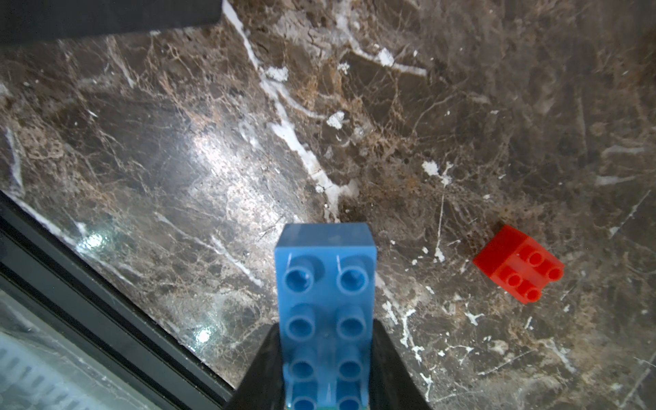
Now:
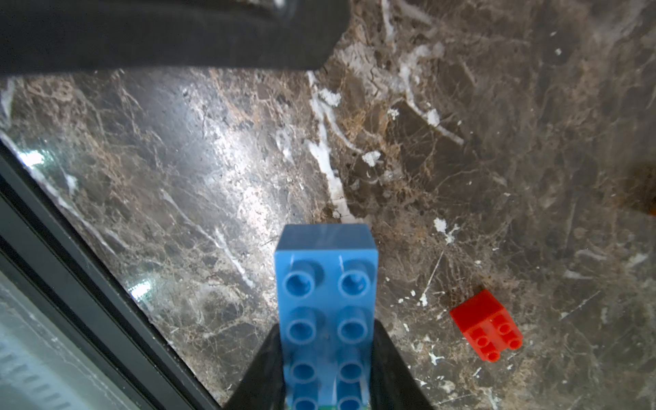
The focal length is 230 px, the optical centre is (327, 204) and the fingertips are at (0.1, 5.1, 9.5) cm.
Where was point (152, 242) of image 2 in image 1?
[161, 265]
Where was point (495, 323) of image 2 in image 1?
[523, 255]
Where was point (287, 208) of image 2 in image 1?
[270, 197]
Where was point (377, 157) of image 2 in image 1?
[342, 117]
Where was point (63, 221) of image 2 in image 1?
[84, 266]
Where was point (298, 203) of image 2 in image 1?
[279, 189]
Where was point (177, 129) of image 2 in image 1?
[152, 152]
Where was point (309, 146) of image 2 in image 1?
[272, 128]
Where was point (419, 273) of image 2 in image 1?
[425, 226]
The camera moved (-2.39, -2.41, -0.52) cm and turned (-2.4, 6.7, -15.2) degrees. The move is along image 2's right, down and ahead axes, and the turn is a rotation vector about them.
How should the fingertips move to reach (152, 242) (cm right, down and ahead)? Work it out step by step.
Match in image 1: (161, 265)
Lens distortion: small
With the camera's turn undone = (161, 265) rotated by (2.4, -6.7, 15.2) degrees = (107, 207)
Shift in x = 107 - 152 = -45 px
Pixels from centre = 107 - 327 = -220 px
Depth = (focal length * move right - pixels from centre * move ahead) / shift = (230 * (-2.39) - (-220) * (-0.52)) / (-45) = (-549.7 - 114.4) / (-45) = -664.1 / (-45) = 14.8 cm
Right of the camera ~ -11.3 cm
Down from the camera ~ 2.3 cm
Offset = (right, down, depth) - fingertips = (-11.3, 2.3, 14.8) - (0.1, 5.1, 9.5) = (-11.4, -2.8, 5.3) cm
Is that point where the fingertips would close? no
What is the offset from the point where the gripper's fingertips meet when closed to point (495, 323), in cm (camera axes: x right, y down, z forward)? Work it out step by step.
Match in image 1: (523, 255)
Lens distortion: small, but non-square pixels can throw off triangulation
Estimated depth ~ 15.3 cm
Right of the camera ~ 11.2 cm
Down from the camera ~ 7.4 cm
Offset = (right, down, depth) - fingertips = (11.2, 7.4, 15.3) - (0.1, 5.1, 9.5) = (11.1, 2.3, 5.8) cm
Is that point where the fingertips would close? no
